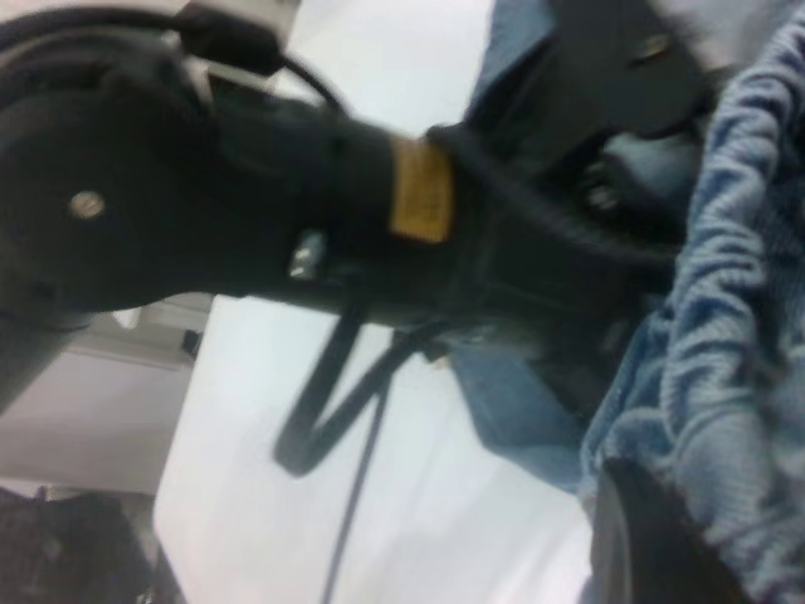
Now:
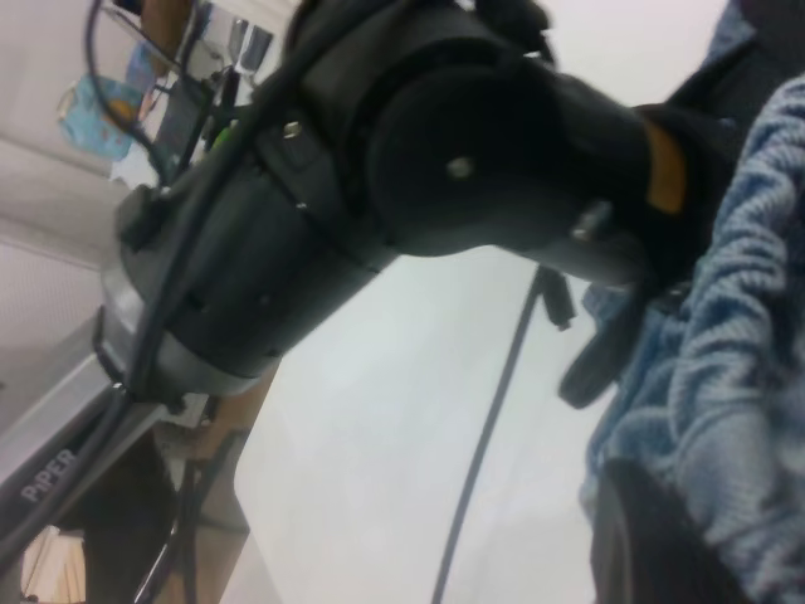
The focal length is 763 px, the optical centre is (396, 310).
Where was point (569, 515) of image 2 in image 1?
[410, 476]
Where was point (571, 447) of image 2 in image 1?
[409, 413]
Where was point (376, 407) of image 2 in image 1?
[261, 416]
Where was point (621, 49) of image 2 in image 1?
[427, 48]
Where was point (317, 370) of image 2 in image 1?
[214, 393]
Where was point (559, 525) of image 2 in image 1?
[403, 488]
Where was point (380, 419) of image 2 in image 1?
[265, 427]
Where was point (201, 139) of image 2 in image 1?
hidden
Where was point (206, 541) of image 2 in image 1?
out of view
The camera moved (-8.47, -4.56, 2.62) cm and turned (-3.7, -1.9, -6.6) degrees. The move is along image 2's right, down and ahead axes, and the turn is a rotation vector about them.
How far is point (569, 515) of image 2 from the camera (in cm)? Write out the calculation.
Match in image 1: (410, 476)
Lens distortion: small
Corrected for the turn = (410, 476) rotated by (3.7, 1.9, 6.6) degrees = (419, 427)
Shift in x = 419 - 569 = -150 px
Pixels from centre = 419 - 396 = 23 px
Depth = (focal length × move right - pixels from centre × move ahead) / shift = (763 × (-8.47) - 23 × 2.62) / (-150) = (-6462.61 - 60.26) / (-150) = -6522.87 / (-150) = 43.5 cm
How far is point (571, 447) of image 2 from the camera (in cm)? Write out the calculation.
Match in image 1: (409, 413)
Lens distortion: small
Corrected for the turn = (409, 413) rotated by (3.7, 1.9, 6.6) degrees = (425, 366)
Shift in x = 425 - 571 = -146 px
Pixels from centre = 425 - 396 = 29 px
Depth = (focal length × move right - pixels from centre × move ahead) / shift = (763 × (-8.47) - 29 × 2.62) / (-146) = (-6462.61 - 75.98) / (-146) = -6538.59 / (-146) = 44.8 cm
